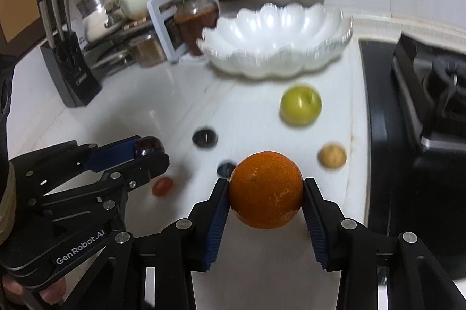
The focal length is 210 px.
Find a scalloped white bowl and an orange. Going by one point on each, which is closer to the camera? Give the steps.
Scalloped white bowl: at (272, 41), depth ≈ 43.5 cm
Orange: at (267, 182), depth ≈ 10.7 cm
Depths: 10.7 < 43.5
Answer: orange
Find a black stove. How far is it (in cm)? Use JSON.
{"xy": [427, 123], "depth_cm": 17.8}
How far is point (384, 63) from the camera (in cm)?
32.7
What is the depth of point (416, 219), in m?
0.141
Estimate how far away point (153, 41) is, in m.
0.445
